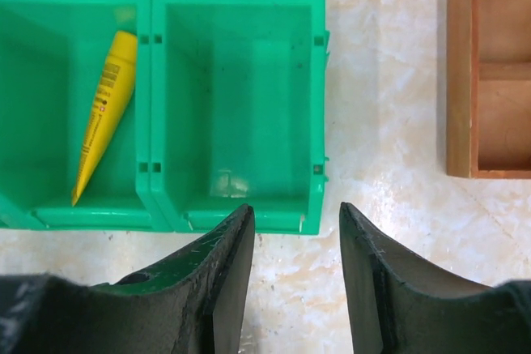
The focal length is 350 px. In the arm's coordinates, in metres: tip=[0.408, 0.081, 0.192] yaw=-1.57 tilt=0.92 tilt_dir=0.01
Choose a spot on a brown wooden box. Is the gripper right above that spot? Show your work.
Brown wooden box: pixel (460, 87)
Spot straight below the gripper: (303, 193)
Error right in the picture ≈ 0.131 m
Error up in the picture ≈ 0.090 m
Picture right, in the arm's axes = (cos(yaw), sin(yaw)) = (cos(-1.57), sin(-1.57)) = (0.001, -1.000)
Picture up, in the arm's axes = (-sin(yaw), cos(yaw)) = (1.000, 0.001)
Move = error right * picture right + error up * picture up = 0.131 * (0.001, -1.000) + 0.090 * (1.000, 0.001) = (0.090, -0.131) m
Goal = tip + move = (0.408, 0.081) + (0.090, -0.131) = (0.498, -0.050) m
Distance to move = sqrt(0.090^2 + (-0.131)^2) = 0.159 m
Lined up (within 0.02 m)? 0.159 >= 0.02, so no
